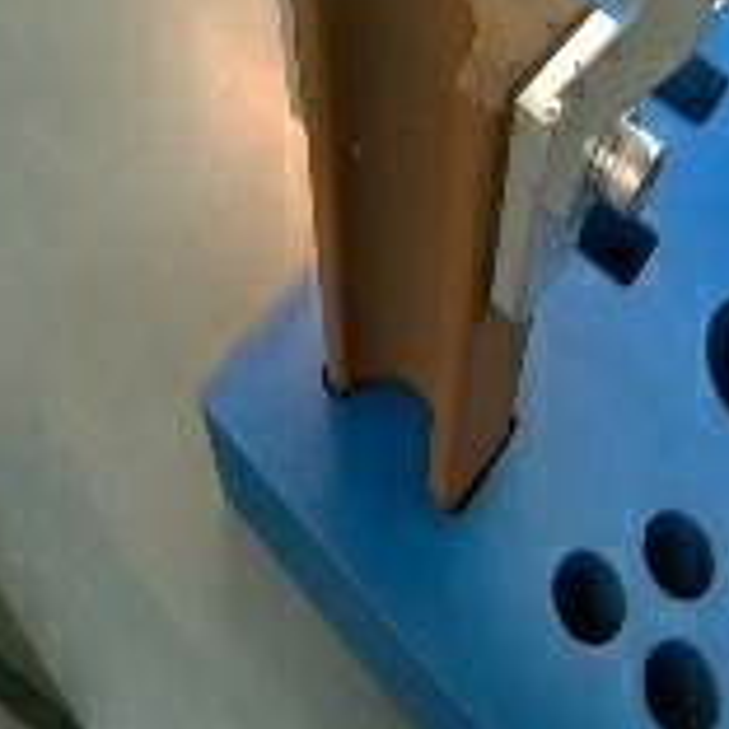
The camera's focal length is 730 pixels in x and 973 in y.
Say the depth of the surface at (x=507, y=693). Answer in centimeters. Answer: The depth is 16.6 centimeters.
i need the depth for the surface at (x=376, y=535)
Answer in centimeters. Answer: Its depth is about 18.1 centimeters.
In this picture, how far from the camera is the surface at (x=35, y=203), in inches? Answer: 11.3 inches from the camera.
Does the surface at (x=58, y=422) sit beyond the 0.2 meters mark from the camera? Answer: Yes.
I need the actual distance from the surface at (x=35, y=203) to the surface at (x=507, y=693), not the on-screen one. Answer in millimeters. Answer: The distance is about 227 millimeters.
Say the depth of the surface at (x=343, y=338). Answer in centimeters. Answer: 17.8 centimeters from the camera.
